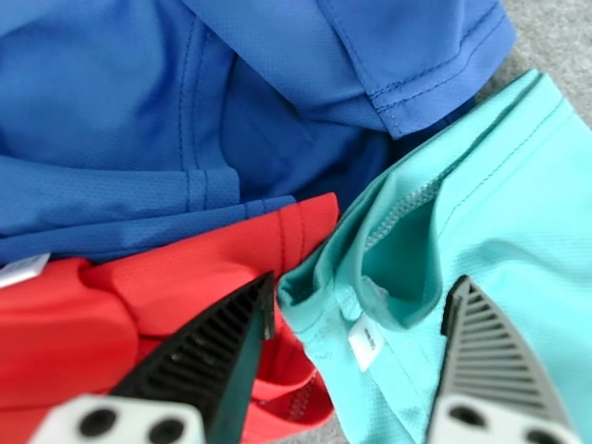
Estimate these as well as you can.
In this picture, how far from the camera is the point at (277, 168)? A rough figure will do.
0.16 m
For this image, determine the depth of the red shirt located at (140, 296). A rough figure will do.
0.12 m
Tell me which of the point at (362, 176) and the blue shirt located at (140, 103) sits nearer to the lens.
the blue shirt located at (140, 103)
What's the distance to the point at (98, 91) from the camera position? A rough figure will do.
0.13 m
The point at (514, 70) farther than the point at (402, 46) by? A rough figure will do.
0.04 m
